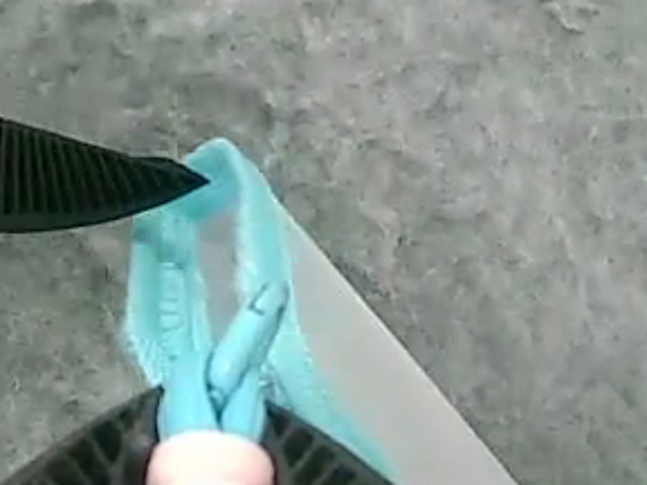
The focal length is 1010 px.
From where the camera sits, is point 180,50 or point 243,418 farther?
point 180,50

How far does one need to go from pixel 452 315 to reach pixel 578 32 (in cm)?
11.3

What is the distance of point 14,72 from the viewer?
30.3 cm

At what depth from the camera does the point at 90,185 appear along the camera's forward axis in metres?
0.195

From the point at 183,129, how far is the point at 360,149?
0.192 ft

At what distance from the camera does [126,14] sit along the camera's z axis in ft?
1.037

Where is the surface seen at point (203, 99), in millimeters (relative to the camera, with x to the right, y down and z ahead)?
(-38, -45, 318)

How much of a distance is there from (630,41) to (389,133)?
100 mm

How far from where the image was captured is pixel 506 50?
0.353m

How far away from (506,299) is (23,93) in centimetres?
16.7

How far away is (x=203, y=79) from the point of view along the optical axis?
0.319 m

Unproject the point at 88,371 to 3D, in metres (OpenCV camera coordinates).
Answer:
(-0.069, 0.038, 0.294)

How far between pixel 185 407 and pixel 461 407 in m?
0.210

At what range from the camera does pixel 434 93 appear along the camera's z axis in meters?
0.343

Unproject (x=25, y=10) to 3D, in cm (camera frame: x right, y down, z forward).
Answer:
(-9.1, -7.1, 30.7)

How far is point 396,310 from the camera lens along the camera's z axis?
0.325 meters

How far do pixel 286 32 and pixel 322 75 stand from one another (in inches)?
0.71

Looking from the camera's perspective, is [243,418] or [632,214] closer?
[243,418]

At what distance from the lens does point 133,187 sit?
0.201m

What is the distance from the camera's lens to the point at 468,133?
1.127 feet
